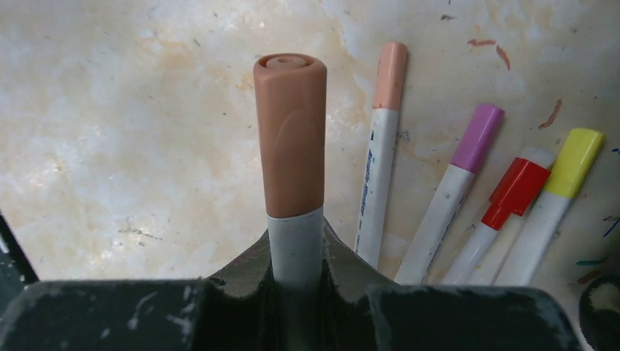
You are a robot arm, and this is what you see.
Comparing distances from the fingertips to the brownish-pink cap located at [392, 60] and to the yellow cap located at [584, 140], the shorter one belongs to the brownish-pink cap.
